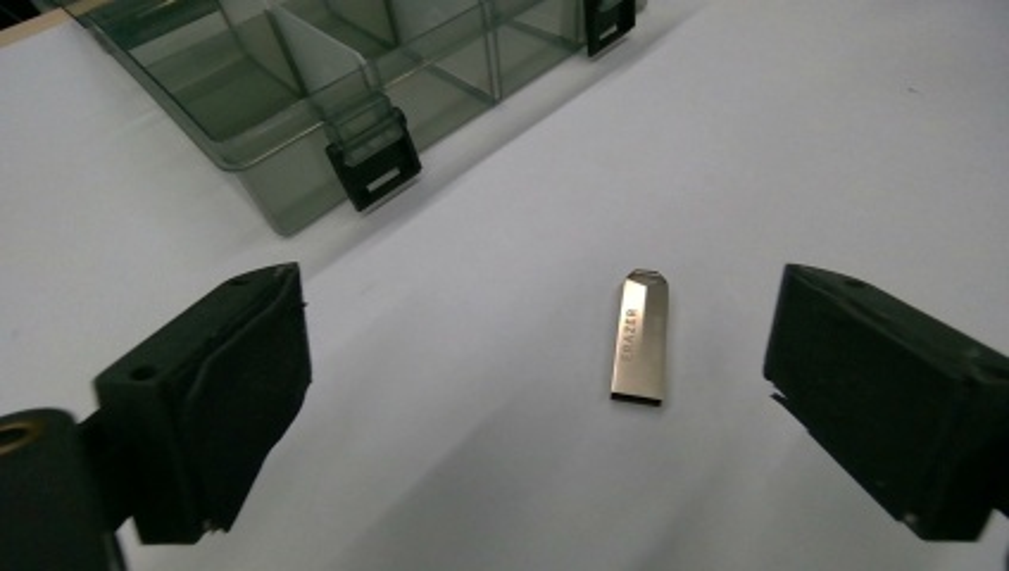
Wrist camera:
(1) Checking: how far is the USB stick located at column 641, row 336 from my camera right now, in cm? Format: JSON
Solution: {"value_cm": 13.3}
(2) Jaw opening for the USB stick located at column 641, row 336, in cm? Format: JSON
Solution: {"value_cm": 1.2}
